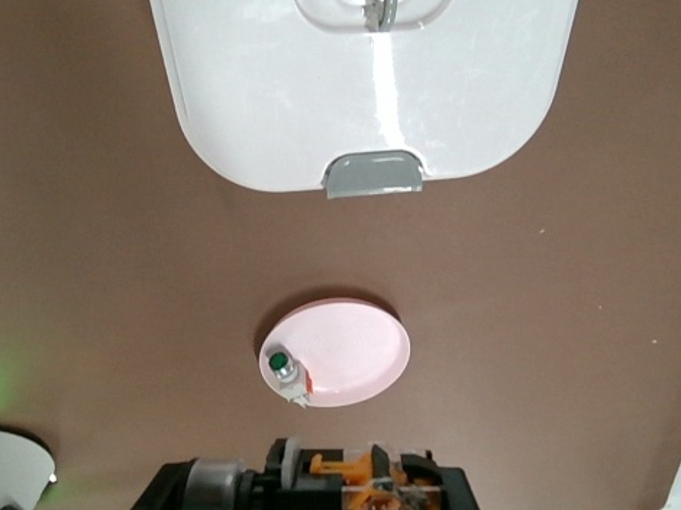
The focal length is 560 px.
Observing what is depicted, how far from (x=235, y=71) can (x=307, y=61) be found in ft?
0.14

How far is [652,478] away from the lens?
0.99 metres

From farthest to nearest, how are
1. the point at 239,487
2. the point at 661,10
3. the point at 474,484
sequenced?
the point at 474,484 > the point at 661,10 > the point at 239,487

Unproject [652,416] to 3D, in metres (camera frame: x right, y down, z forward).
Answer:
(0.498, 0.257, 0.867)

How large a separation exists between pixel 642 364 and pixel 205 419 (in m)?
0.61

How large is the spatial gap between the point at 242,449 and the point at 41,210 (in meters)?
0.43

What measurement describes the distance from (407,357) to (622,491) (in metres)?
0.64

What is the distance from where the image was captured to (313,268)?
60.5 centimetres

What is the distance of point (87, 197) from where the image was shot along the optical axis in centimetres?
52.6

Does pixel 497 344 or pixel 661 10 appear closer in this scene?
pixel 661 10

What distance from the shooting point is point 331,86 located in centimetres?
33.5

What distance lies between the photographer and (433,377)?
0.74 metres

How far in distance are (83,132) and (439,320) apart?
0.43 m

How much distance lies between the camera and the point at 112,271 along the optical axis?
578mm

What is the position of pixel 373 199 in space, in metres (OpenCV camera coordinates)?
(0.032, -0.054, 0.562)

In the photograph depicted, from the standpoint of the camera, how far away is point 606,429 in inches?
34.26

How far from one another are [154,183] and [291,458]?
0.44m

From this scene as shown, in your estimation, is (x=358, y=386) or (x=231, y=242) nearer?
(x=231, y=242)

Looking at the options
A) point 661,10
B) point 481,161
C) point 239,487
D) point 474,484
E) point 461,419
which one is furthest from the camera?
point 474,484

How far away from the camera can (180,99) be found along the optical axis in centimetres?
33.1

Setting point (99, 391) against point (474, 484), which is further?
point (474, 484)

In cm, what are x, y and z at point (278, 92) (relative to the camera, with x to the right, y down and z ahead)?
(-3.6, -9.4, 33.3)

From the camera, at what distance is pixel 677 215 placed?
2.035 ft
